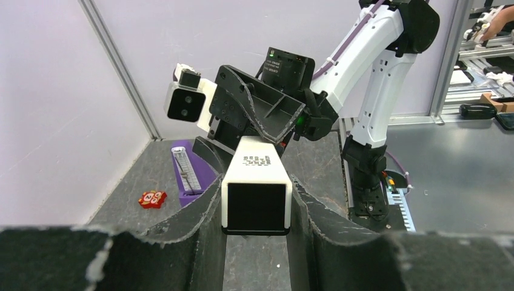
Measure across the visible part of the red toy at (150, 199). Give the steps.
Real size: about 7.5 cm
Opposite edges: (139, 199), (164, 199)
Apparent size = 164 - 139 = 25 px
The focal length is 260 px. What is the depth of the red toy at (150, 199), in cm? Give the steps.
Depth = focal length * real size / apparent size = 260 * 7.5 / 25 = 78.0 cm
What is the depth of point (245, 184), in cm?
10.8
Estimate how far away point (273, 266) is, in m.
0.546
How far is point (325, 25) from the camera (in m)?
0.732
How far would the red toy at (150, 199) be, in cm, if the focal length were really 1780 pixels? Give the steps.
Depth = focal length * real size / apparent size = 1780 * 7.5 / 25 = 534.0 cm
